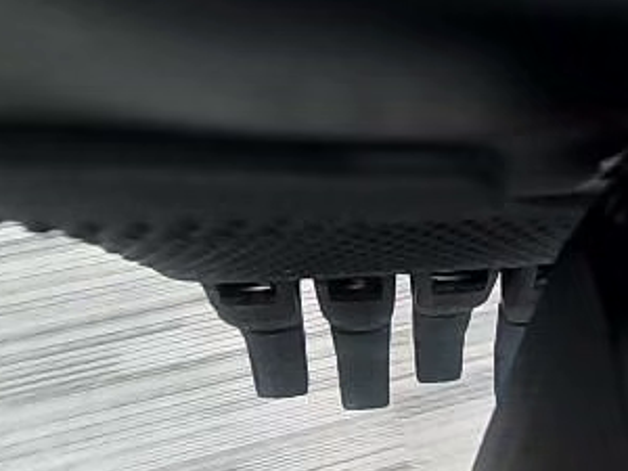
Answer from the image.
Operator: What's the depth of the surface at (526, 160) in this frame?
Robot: 63 mm
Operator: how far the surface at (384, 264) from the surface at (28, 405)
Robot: 668 mm
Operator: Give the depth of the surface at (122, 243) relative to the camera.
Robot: 88 mm
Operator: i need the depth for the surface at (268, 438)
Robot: 638 mm
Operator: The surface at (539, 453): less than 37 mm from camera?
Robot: nope
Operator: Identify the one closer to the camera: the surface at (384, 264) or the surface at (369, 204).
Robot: the surface at (369, 204)
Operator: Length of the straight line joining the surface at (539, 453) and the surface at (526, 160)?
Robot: 29 mm
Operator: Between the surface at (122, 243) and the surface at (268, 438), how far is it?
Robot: 588 mm
